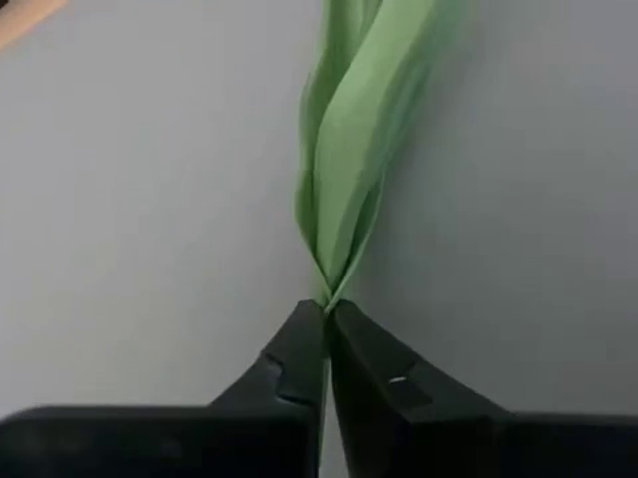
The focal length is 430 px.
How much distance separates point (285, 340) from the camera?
7.9cm

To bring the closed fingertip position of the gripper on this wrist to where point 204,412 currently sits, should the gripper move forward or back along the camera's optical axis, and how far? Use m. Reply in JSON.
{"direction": "back", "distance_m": 0.075}

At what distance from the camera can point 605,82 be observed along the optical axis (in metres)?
0.095

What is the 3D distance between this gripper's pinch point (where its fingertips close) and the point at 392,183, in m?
0.036

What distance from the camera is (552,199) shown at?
0.327ft

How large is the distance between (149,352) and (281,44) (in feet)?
0.357

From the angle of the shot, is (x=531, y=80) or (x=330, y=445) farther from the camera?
(x=330, y=445)

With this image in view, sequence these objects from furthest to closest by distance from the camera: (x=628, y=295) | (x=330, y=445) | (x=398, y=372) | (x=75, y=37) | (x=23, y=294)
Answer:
1. (x=23, y=294)
2. (x=75, y=37)
3. (x=330, y=445)
4. (x=628, y=295)
5. (x=398, y=372)

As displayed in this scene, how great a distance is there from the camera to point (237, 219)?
129mm

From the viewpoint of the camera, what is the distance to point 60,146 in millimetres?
151

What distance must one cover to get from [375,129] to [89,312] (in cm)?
12.4

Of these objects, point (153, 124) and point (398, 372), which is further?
point (153, 124)

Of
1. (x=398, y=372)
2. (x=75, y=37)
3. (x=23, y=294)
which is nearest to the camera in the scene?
(x=398, y=372)

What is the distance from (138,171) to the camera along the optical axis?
0.459 feet

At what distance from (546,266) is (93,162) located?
143 mm

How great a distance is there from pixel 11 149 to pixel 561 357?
19.6cm

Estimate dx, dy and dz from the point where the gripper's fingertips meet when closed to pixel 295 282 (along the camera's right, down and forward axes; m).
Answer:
(-0.010, -0.007, 0.015)

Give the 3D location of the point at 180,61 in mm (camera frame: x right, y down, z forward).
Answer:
(-44, -55, 131)

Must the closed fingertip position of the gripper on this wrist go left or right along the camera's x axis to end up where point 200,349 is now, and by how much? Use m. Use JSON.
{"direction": "left", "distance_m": 0.042}

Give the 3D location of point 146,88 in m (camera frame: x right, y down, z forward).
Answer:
(-0.056, -0.049, 0.136)

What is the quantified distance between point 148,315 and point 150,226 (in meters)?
0.031

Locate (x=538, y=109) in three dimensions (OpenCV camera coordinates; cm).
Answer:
(4.9, -2.9, 9.9)

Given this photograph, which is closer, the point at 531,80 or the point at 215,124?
the point at 531,80

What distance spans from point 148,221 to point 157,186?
0.012m

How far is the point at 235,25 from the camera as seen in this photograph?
12.4 cm

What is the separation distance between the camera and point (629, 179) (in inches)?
3.72

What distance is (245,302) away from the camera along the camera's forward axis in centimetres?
13.0
